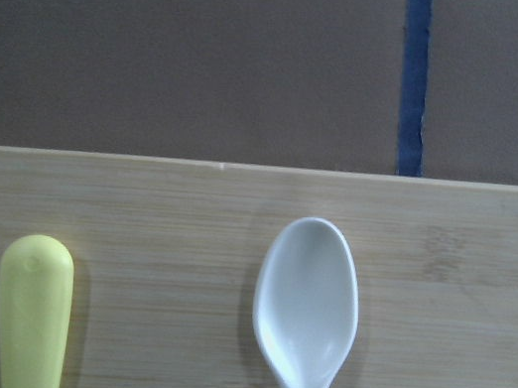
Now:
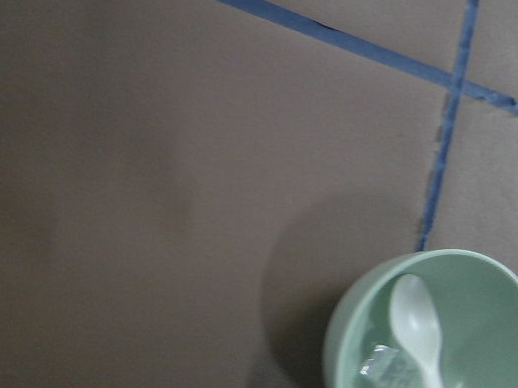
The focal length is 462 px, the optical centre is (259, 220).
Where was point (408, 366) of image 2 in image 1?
out of view
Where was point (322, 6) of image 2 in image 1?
out of view
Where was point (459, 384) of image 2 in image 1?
out of view
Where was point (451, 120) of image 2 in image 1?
out of view
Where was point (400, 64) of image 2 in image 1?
out of view
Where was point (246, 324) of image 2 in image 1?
out of view
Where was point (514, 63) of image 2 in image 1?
out of view
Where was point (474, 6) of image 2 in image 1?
out of view
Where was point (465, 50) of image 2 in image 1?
out of view
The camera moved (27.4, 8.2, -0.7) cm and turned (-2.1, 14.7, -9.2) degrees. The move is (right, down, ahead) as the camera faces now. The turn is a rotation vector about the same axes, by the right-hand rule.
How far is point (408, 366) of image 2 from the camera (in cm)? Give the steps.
Match in image 1: out of view, so can't triangulate
Estimated depth ~ 29.1 cm
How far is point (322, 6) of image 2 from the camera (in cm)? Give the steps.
Match in image 1: out of view, so can't triangulate
Estimated depth ~ 27.1 cm
